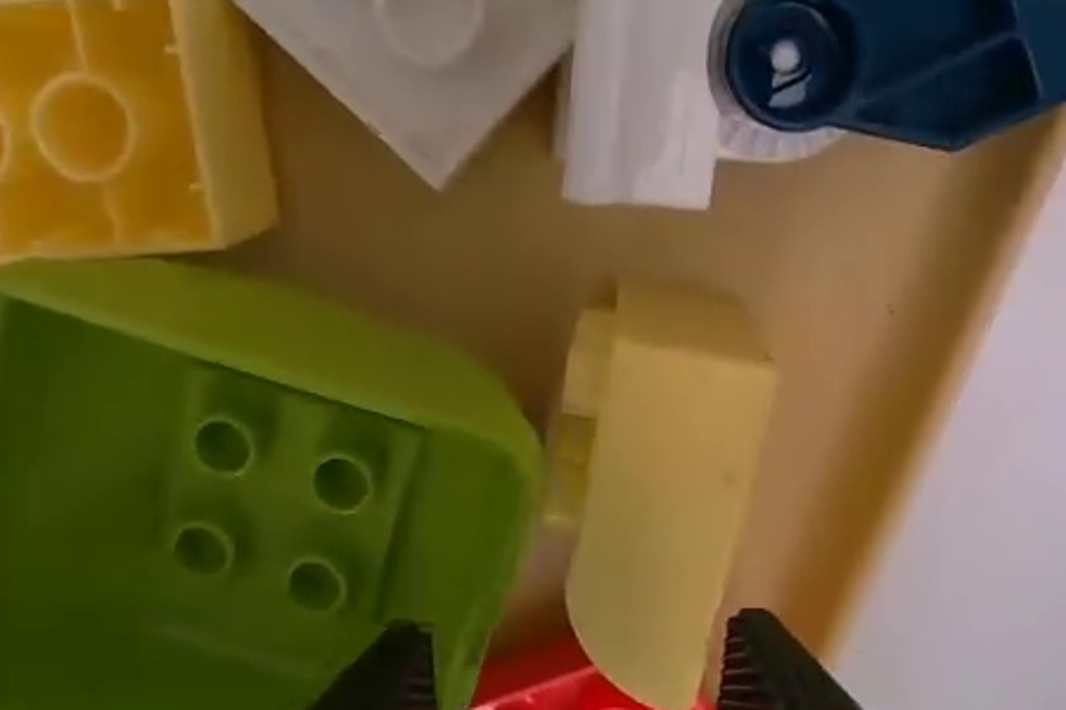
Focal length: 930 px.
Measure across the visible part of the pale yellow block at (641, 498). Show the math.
Actual span ≈ 5.2 cm
Edge pixels: (600, 668), (692, 291)
Span in pixels = √((692 - 600)² + (668 - 291)²) = 388 px
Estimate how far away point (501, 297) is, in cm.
13.8
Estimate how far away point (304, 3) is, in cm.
11.5
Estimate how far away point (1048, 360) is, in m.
0.14
